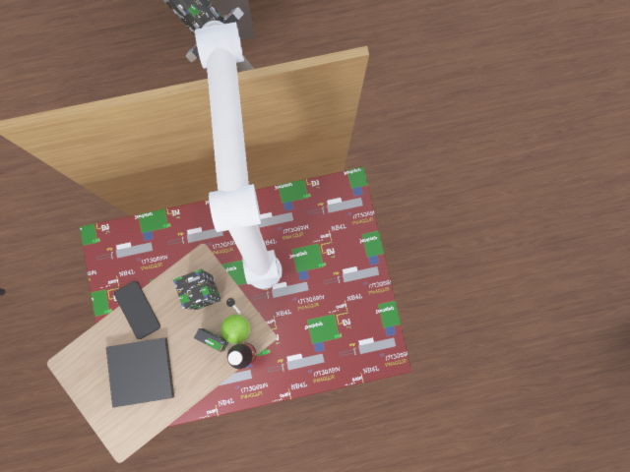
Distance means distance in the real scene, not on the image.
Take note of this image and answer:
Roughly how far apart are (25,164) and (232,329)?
1.528m

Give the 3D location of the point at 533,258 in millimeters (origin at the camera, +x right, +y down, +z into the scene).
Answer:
(893, 91, 2592)

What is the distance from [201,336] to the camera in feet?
5.204

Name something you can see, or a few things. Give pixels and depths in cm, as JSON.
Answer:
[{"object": "box", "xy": [197, 290], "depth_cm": 150.4}]

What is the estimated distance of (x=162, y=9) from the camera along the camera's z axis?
273.4 cm

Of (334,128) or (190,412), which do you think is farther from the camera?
(334,128)

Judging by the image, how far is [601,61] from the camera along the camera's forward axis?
271.8 centimetres

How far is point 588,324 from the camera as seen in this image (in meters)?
2.554

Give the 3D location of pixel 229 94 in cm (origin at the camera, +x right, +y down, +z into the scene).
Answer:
(-15.6, -25.9, 116.2)

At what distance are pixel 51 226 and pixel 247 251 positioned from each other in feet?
5.203

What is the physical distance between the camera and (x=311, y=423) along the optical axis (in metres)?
2.488

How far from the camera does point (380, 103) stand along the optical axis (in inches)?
105.57

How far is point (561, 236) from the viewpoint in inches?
102.59

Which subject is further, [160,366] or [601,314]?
[601,314]

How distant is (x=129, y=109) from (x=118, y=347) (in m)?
0.628

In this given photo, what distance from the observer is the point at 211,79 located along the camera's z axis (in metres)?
1.177

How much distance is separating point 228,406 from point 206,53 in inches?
35.76
